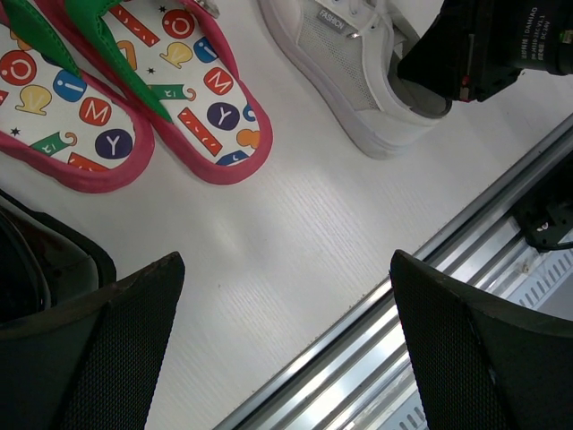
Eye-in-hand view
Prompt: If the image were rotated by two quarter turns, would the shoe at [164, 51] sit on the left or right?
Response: Right.

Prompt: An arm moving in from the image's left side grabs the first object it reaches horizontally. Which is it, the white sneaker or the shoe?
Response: The shoe.

